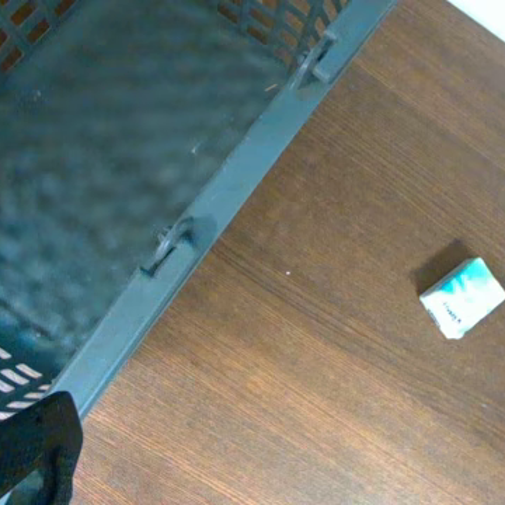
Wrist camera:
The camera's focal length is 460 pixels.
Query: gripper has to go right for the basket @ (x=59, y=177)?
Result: no
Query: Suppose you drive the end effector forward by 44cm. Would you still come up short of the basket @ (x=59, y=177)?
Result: no
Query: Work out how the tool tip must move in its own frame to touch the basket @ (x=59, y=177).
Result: 22.8cm to the left, then 4.8cm down, then 33.1cm forward
